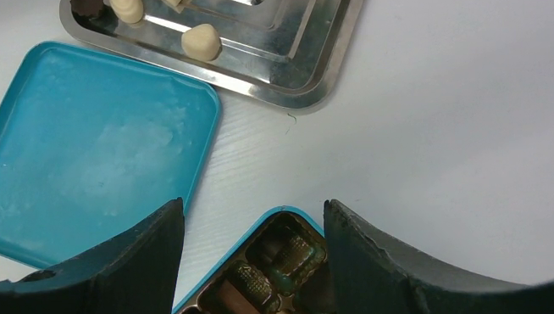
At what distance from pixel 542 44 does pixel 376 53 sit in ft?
0.453

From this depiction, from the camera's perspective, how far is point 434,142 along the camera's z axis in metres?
0.305

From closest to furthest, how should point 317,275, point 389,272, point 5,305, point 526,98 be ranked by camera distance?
1. point 5,305
2. point 389,272
3. point 317,275
4. point 526,98

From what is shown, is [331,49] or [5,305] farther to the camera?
[331,49]

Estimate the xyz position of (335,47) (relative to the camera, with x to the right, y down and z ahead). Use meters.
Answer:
(0.050, -0.093, 0.318)

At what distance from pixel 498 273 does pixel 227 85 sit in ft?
0.850

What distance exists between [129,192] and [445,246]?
0.256m

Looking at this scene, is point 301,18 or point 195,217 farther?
point 301,18

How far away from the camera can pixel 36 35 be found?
329mm

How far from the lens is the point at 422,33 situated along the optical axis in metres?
0.325

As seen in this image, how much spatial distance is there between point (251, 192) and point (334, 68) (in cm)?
12.5

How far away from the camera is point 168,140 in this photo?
1.003 ft

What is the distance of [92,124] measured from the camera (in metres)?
0.309

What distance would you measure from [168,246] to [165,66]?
0.754 ft

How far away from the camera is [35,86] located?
31.7cm

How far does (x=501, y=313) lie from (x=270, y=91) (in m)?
0.277

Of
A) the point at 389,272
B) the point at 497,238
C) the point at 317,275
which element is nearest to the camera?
the point at 389,272

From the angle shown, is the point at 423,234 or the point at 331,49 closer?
the point at 423,234

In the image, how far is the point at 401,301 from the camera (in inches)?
2.77

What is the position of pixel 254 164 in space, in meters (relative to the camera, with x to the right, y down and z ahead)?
(-0.019, 0.006, 0.302)

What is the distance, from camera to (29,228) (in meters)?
0.291

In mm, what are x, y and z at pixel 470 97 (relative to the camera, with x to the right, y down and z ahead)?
(160, -49, 312)

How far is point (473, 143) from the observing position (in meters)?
0.304
